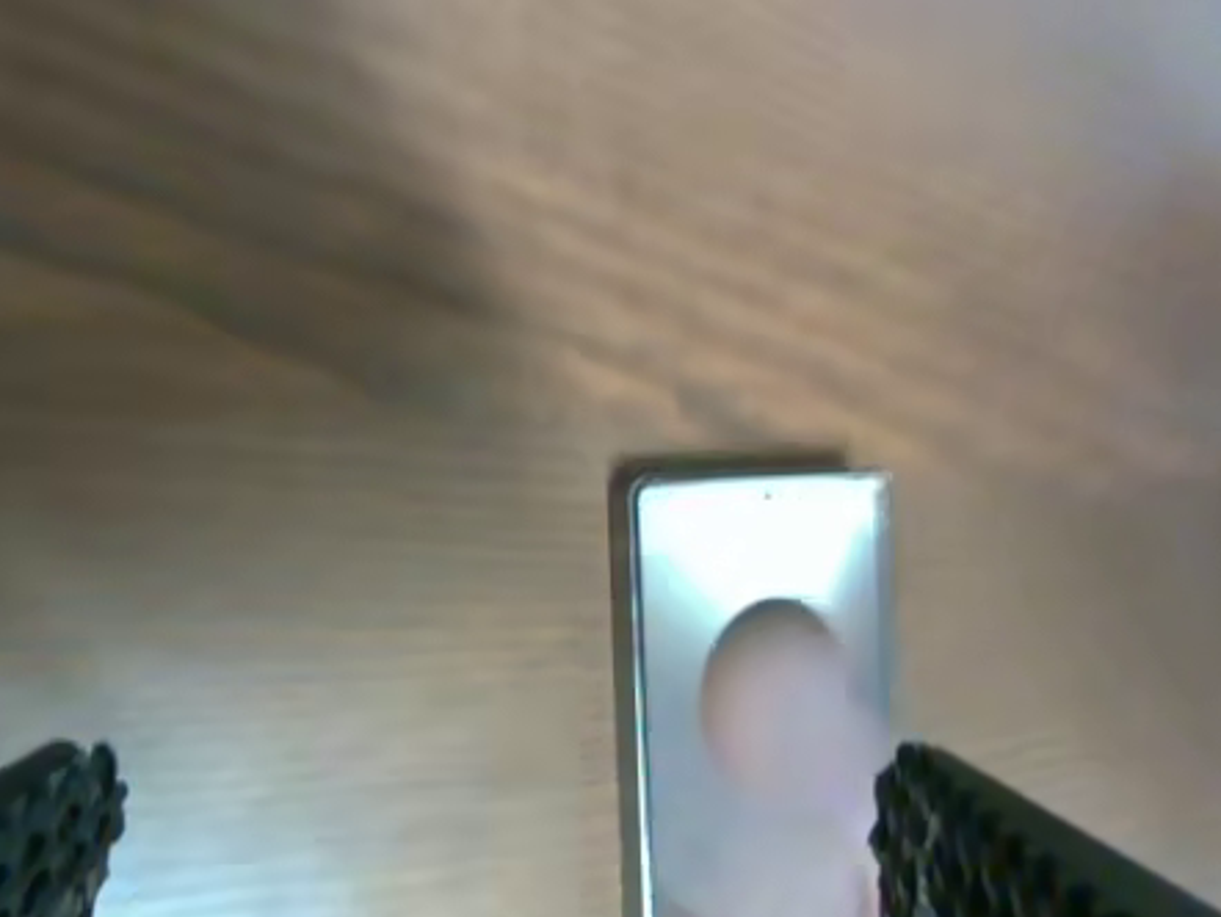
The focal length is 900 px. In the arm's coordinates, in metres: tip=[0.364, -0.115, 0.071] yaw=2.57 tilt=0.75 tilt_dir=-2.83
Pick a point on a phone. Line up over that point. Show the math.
Phone: pixel (747, 534)
Where the gripper would land: (269, 700)
Error right in the image ≈ 0.114 m
Error up in the image ≈ 0.033 m
Image right, in the arm's axes = (cos(yaw), sin(yaw)) = (cos(2.57), sin(2.57)) = (-0.841, 0.541)
Image up, in the arm's axes = (-sin(yaw), cos(yaw)) = (-0.541, -0.841)
Move = error right * image right + error up * image up = 0.114 * (-0.841, 0.541) + 0.033 * (-0.541, -0.841) = (-0.114, 0.034) m
Target = tip + move = (0.364, -0.115) + (-0.114, 0.034) = (0.250, -0.081) m
Length of the move = sqrt((-0.114)^2 + 0.034^2) = 0.119 m
Lined up to begin with (within 0.02 m)? 0.119 >= 0.02, so no
